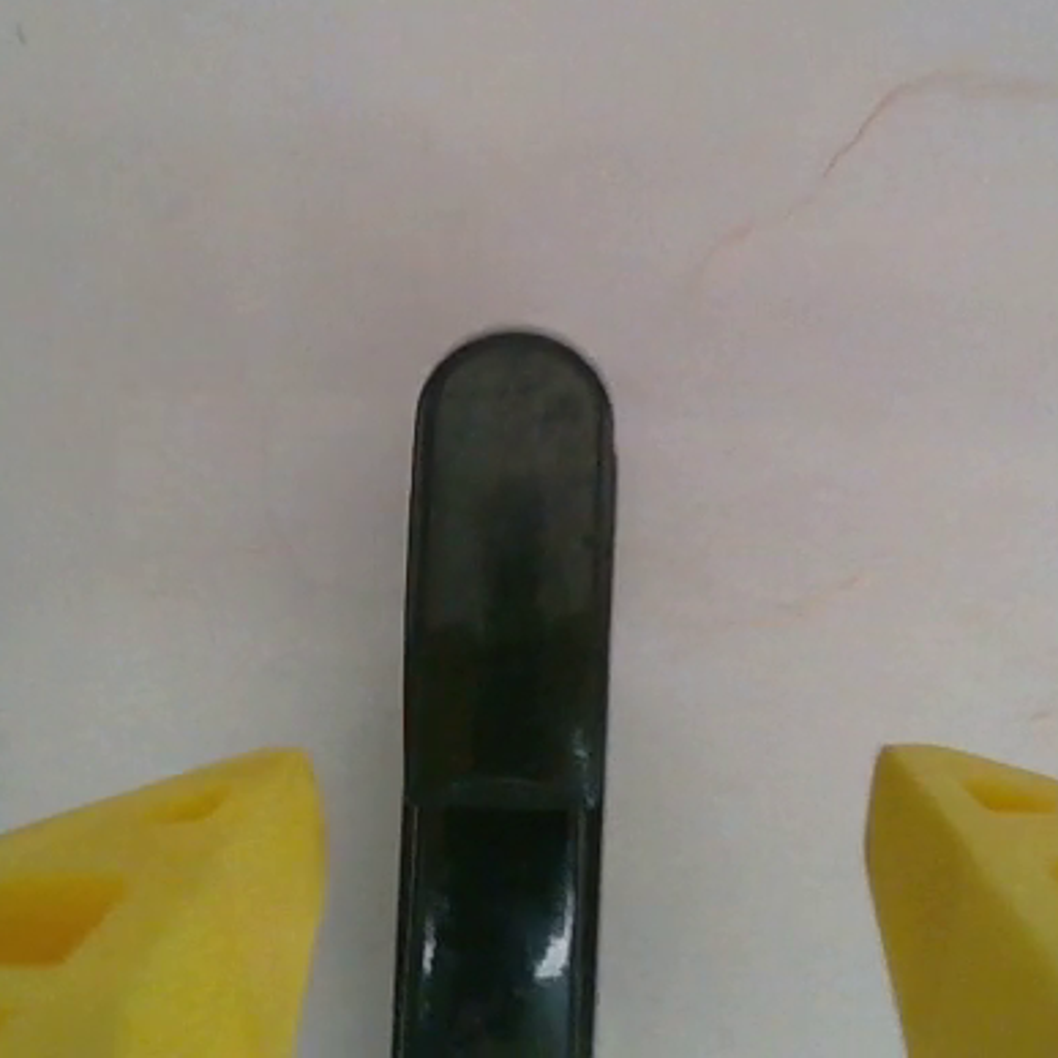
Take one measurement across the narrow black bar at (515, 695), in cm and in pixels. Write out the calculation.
Actual span ≈ 2.7 cm
Opposite edges: (404, 691), (606, 699)
Span in pixels = √((606 - 404)² + (699 - 691)²) = 202 px
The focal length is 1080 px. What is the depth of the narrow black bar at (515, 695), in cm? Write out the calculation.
Distance from the camera = focal length × actual span / span in pixels = 1080 × 2.7 / 202 = 14.4 cm
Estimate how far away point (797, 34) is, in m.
0.229
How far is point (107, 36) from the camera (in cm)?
21.9
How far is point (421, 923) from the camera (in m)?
0.141
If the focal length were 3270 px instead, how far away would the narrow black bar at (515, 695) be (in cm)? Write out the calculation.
Distance from the camera = focal length × actual span / span in pixels = 3270 × 2.7 / 202 = 43.7 cm
